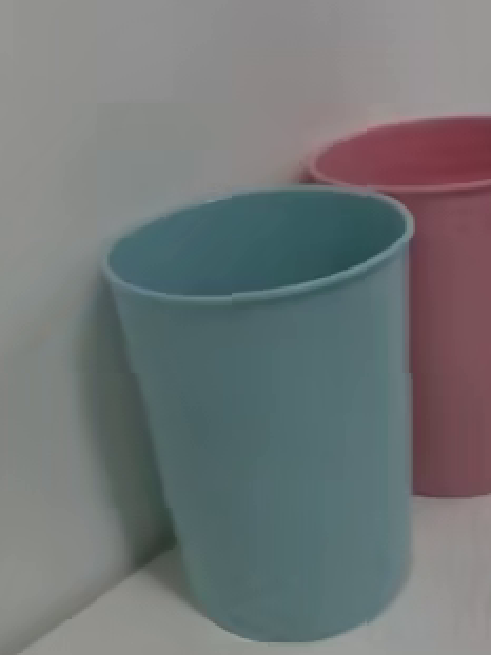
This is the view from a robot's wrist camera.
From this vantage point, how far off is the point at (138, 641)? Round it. The picture puts the point at (138, 641) at a depth of 49 cm.
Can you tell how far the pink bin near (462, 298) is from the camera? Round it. Relative to the camera, the pink bin near (462, 298) sits at a depth of 51 cm.
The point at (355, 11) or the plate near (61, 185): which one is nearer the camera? I can't find the plate in this picture.
